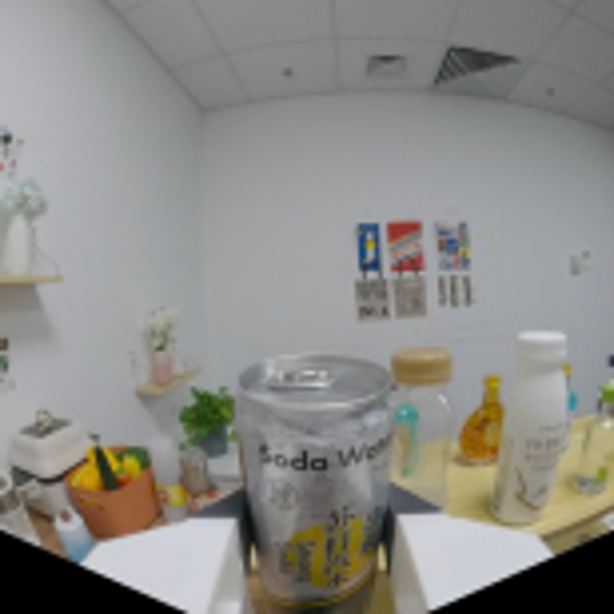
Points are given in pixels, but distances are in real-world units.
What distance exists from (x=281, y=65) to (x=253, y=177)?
730 millimetres

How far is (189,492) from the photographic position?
2.134 ft

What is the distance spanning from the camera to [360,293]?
6.567ft

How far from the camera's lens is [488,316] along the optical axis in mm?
1928

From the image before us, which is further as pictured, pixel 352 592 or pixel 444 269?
pixel 444 269

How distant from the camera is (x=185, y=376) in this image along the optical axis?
4.860 ft

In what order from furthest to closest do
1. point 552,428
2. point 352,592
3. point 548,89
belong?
point 548,89
point 552,428
point 352,592

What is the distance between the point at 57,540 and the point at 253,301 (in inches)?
66.81

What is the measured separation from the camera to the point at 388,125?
6.392ft

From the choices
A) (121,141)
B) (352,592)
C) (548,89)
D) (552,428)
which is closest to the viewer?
(352,592)

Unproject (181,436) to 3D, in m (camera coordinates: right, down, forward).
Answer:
(-0.663, 0.680, 1.664)

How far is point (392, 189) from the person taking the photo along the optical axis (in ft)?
6.44

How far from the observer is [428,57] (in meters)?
1.52

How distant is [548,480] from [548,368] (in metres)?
0.09

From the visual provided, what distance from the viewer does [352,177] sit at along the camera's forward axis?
1983 millimetres

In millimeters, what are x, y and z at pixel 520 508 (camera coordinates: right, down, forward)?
(158, 147, 188)

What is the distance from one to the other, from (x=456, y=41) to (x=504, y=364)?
195.8cm

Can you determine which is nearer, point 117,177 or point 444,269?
point 117,177

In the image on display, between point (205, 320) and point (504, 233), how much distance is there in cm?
195.6

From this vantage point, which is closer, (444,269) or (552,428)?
(552,428)

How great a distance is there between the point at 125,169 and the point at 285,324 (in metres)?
1.24

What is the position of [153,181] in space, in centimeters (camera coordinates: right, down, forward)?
(-73.3, -60.7, 148.0)

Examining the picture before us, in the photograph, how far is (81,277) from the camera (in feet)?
3.29
